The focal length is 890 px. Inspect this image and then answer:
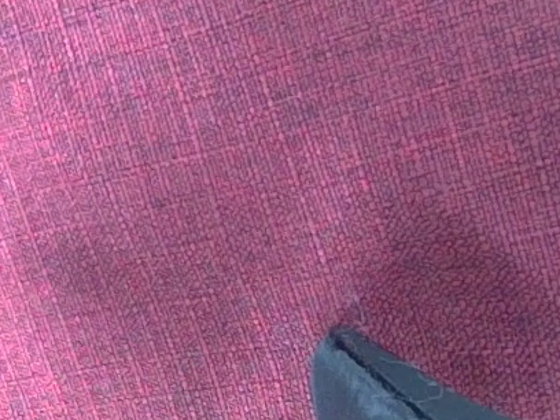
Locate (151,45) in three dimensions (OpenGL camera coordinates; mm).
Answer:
(-21, 27, -145)

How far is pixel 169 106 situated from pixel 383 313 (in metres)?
0.049

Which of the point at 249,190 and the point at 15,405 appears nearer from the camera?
the point at 249,190

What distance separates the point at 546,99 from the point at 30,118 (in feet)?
0.273

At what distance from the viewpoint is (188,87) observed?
14.6cm

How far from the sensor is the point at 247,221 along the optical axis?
150 millimetres

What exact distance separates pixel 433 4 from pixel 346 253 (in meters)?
0.041

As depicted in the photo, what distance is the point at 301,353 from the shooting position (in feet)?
0.505

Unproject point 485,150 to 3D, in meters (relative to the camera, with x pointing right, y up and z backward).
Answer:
(0.030, 0.009, -0.140)

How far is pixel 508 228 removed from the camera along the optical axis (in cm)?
14.2

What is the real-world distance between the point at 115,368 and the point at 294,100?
0.060 m

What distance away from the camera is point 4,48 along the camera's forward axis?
0.491ft

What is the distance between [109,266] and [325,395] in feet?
0.144

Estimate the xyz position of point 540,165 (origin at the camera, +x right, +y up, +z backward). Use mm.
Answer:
(38, 6, -139)

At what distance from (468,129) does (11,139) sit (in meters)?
0.077

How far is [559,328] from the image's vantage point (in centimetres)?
14.5

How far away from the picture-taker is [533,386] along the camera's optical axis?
0.485ft

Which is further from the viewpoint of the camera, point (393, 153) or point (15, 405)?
point (15, 405)

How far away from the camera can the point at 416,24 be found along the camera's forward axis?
0.137 meters

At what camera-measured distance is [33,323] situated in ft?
0.533
